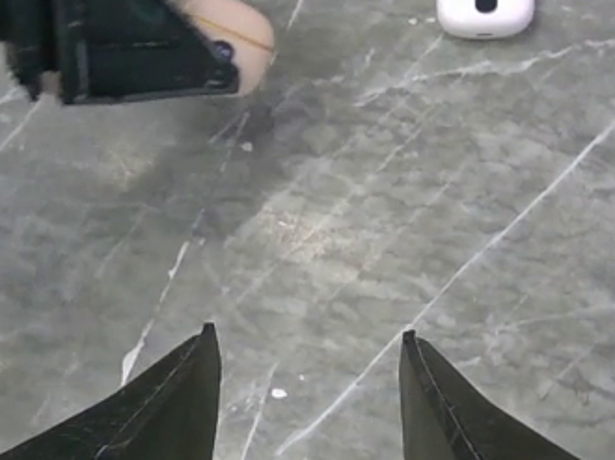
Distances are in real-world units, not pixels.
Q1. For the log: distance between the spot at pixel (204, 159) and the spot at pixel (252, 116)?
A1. 3.8 cm.

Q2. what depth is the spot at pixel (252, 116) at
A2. 43.6 cm.

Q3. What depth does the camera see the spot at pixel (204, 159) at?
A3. 43.5 cm.

